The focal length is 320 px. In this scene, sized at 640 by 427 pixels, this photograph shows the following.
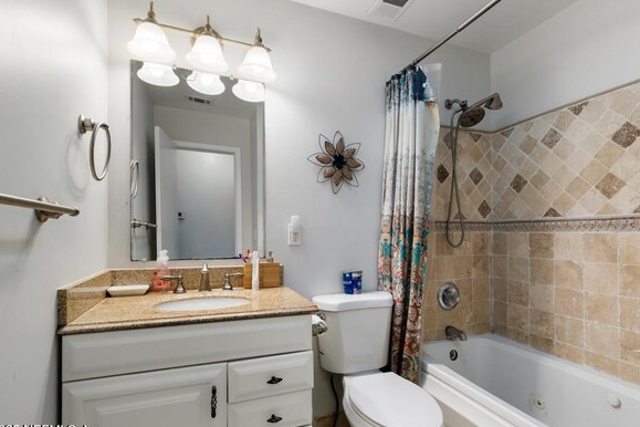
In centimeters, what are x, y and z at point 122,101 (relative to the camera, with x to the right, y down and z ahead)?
(-95, -54, 157)

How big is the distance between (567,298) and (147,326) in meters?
2.12

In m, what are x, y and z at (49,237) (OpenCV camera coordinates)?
(-0.80, 0.07, 0.96)

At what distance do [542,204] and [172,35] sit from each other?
2302 mm

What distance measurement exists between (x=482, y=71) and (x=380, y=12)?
98 centimetres

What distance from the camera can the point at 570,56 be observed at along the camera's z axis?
72.1 inches

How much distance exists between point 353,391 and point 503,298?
1.35 metres

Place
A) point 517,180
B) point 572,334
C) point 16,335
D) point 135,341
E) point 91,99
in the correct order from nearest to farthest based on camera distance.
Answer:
point 16,335, point 135,341, point 91,99, point 572,334, point 517,180

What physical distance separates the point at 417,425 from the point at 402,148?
1.34 meters

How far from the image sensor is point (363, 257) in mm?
1931

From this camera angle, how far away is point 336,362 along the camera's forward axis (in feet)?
5.39

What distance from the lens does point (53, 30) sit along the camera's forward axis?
3.26 feet

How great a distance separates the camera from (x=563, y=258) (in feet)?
5.96

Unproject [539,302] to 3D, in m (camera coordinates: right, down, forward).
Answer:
(1.37, 0.55, 1.94)

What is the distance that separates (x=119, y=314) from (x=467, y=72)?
2.53 metres

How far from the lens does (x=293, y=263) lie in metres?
1.78

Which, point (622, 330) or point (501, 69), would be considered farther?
point (501, 69)

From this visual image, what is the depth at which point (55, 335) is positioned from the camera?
0.97m

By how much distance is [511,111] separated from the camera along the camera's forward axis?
2203 mm

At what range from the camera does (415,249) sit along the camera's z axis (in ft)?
5.70

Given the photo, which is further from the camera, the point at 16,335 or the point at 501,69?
the point at 501,69

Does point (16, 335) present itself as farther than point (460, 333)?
No

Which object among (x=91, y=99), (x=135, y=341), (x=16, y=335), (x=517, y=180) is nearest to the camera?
(x=16, y=335)
